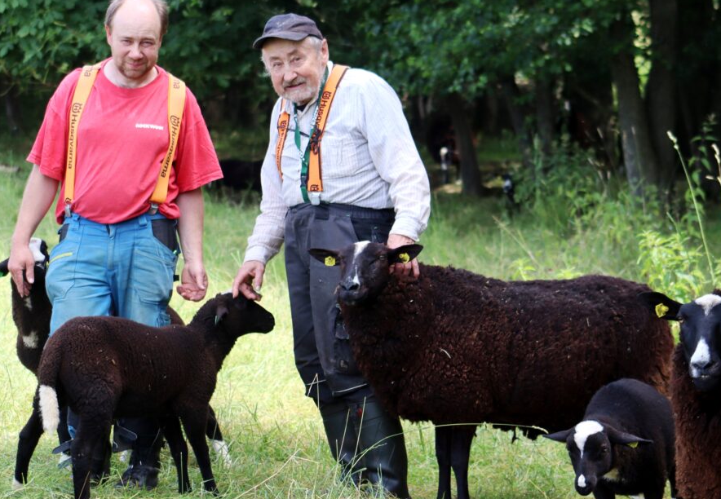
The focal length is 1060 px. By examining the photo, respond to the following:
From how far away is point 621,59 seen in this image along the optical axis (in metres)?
14.0

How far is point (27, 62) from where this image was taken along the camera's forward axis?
52.6 feet

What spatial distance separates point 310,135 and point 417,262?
0.87 m

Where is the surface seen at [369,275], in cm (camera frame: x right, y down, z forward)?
(4, 13, 533)

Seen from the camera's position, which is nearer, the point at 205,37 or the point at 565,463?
the point at 565,463

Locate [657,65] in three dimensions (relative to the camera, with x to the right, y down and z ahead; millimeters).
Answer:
(4091, -2531, 14608)

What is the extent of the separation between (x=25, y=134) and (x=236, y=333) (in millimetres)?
17898

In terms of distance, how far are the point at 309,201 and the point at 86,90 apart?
1.30 m

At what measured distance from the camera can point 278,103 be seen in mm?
5740

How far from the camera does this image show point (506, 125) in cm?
2729

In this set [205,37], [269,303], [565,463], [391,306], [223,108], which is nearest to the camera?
[391,306]

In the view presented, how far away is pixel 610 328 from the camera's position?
5699 millimetres

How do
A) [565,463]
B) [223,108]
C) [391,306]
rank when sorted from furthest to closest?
[223,108]
[565,463]
[391,306]

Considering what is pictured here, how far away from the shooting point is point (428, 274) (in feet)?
18.8

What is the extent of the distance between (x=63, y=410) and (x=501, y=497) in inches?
99.6

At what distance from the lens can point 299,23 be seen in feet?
17.4

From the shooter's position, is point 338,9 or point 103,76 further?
point 338,9

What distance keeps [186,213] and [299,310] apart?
0.85m

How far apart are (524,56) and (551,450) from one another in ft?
24.4

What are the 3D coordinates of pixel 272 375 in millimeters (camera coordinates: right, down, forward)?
(-685, 975, 8232)

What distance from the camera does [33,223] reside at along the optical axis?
569cm

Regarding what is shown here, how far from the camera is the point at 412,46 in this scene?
47.0 ft

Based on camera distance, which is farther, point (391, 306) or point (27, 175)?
point (27, 175)
